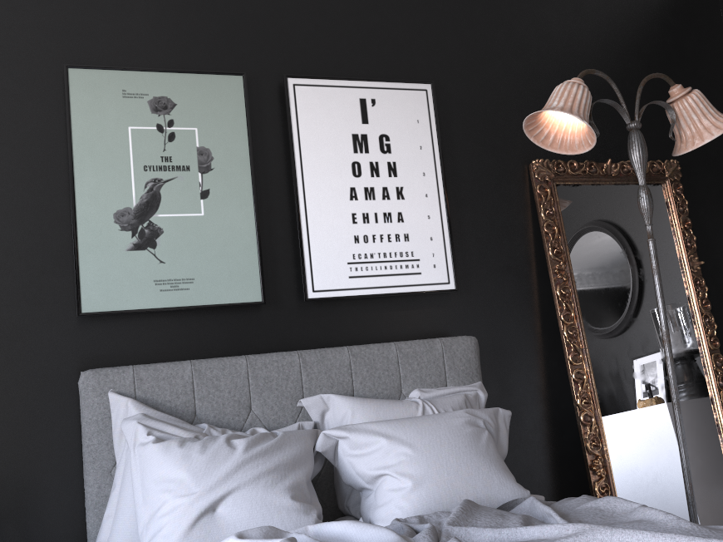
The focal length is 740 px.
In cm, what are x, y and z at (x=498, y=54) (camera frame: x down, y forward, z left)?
(-116, 399, -73)

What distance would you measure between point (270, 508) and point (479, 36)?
2.73 metres

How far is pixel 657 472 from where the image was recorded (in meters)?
3.74

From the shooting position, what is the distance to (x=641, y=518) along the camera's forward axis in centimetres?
215

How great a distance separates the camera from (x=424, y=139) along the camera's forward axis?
3.69 meters

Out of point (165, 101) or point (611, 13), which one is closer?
point (165, 101)

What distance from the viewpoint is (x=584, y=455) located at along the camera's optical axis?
3.62 meters

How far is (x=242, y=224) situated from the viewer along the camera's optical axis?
3278mm

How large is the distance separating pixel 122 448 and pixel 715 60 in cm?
407

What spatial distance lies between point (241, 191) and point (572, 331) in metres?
1.79

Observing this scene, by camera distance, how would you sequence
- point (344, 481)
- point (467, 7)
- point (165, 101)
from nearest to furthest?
point (344, 481) < point (165, 101) < point (467, 7)

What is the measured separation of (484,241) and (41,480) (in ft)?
7.58

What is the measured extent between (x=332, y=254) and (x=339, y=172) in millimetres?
400

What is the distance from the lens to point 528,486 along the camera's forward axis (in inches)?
144

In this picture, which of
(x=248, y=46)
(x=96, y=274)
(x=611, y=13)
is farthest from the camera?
(x=611, y=13)

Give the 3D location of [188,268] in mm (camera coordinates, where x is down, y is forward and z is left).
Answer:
(-9, 3161, 748)

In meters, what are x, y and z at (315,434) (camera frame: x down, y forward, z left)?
(0.64, 2.87, 0.18)

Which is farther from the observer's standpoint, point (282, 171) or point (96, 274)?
point (282, 171)

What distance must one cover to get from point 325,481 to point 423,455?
0.61m

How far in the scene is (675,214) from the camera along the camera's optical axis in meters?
4.17

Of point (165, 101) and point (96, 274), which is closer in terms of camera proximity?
point (96, 274)

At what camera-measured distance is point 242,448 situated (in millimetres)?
2555

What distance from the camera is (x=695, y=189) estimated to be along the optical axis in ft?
14.3
